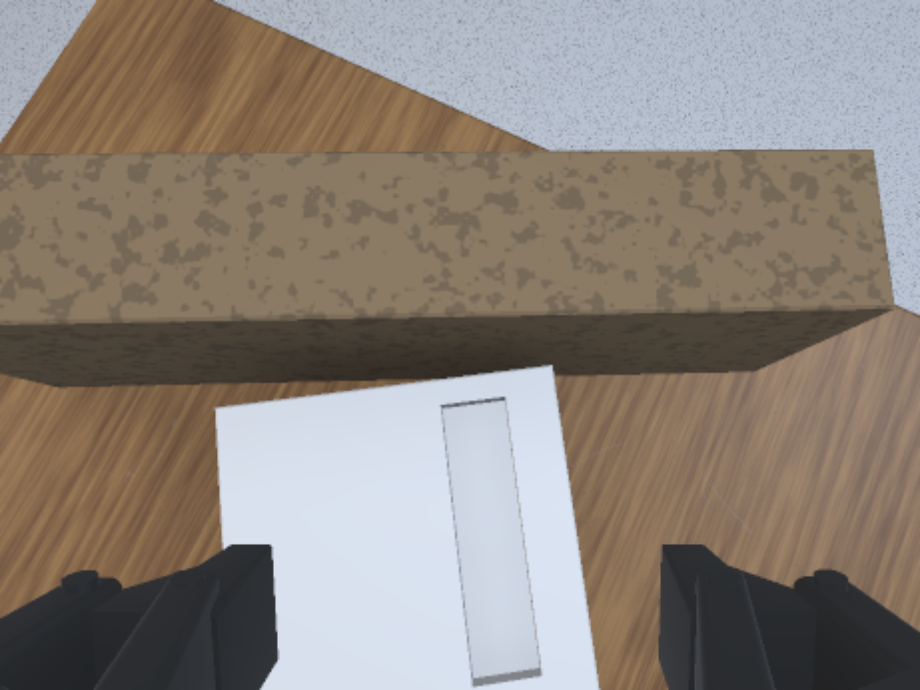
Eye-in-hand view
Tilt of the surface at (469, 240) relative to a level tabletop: 0 degrees
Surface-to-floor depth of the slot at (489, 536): 0.8 centimetres
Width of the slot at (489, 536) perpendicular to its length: 1.7 centimetres
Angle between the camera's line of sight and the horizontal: 78 degrees
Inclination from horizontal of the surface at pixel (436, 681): 0 degrees
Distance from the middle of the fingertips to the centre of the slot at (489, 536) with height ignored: 0.8 centimetres
